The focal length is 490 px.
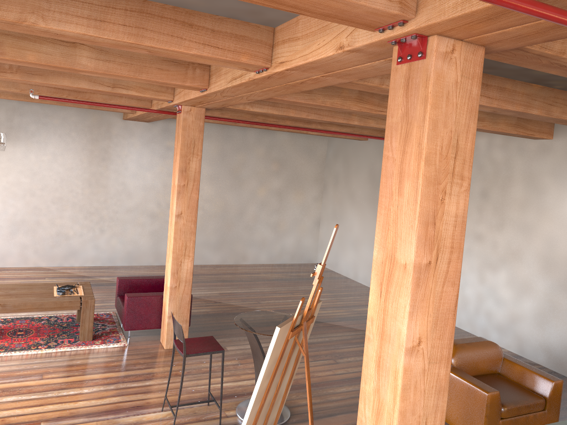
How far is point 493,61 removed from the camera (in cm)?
375

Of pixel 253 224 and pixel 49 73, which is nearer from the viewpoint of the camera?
pixel 49 73

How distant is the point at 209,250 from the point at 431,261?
9.45 metres

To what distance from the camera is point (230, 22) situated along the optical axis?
3.19 meters

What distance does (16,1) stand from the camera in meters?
2.67

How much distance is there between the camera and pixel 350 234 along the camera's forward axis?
1120 centimetres

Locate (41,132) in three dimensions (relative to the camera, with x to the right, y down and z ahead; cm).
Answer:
(-472, -112, 957)

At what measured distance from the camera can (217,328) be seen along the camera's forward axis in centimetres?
711

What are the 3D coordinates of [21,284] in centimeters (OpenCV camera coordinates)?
(-351, 127, 659)

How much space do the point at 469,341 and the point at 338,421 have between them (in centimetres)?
167

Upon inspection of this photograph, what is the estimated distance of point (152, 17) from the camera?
298cm

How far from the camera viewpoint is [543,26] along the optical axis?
1853 millimetres

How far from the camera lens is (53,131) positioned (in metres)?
9.66

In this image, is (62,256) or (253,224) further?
(253,224)

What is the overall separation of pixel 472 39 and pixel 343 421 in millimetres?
4001

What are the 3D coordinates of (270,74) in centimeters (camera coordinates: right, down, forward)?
(-9, -80, 340)

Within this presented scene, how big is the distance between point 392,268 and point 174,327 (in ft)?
9.71

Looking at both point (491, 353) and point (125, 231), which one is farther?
point (125, 231)

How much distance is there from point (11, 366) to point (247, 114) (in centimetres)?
473

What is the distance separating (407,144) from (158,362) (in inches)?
186

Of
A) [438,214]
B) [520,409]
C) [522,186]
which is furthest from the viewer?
[522,186]

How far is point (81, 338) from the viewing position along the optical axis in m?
6.18

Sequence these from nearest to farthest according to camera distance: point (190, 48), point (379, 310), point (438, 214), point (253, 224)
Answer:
point (438, 214), point (379, 310), point (190, 48), point (253, 224)
